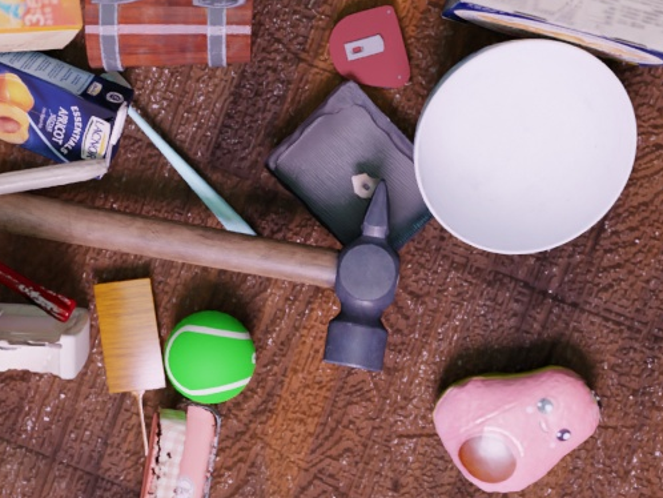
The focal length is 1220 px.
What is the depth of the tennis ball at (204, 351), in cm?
87.2
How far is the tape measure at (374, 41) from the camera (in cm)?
86.3
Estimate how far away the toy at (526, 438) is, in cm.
85.2
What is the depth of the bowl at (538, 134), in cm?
82.0
